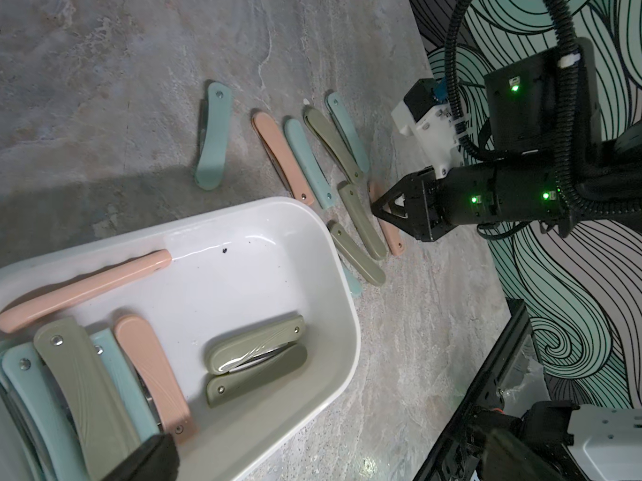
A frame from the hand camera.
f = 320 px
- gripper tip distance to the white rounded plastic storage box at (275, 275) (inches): 8.9
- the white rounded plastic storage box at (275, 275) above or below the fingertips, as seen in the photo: above
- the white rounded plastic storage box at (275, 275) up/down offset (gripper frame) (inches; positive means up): -2.3
